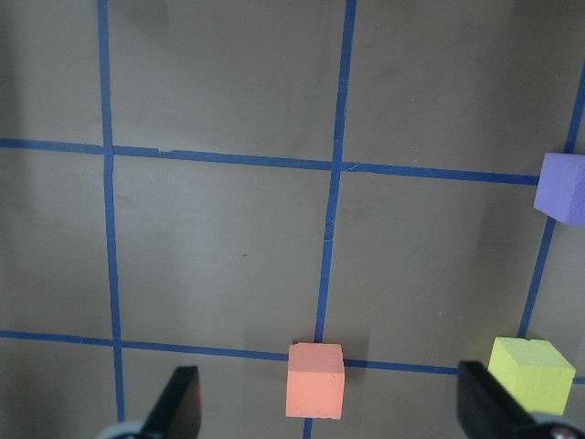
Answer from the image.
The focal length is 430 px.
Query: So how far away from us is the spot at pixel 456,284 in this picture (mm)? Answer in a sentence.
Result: Along the camera's viewing axis, the spot at pixel 456,284 is 485 mm out.
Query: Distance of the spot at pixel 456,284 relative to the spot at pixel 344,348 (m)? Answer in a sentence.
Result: The 3D distance between the spot at pixel 344,348 and the spot at pixel 456,284 comes to 0.152 m.
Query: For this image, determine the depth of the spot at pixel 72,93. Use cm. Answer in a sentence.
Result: The estimated depth of the spot at pixel 72,93 from the camera is 44.1 cm.
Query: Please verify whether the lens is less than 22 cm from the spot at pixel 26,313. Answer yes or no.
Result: no
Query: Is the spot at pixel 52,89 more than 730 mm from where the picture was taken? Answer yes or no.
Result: no
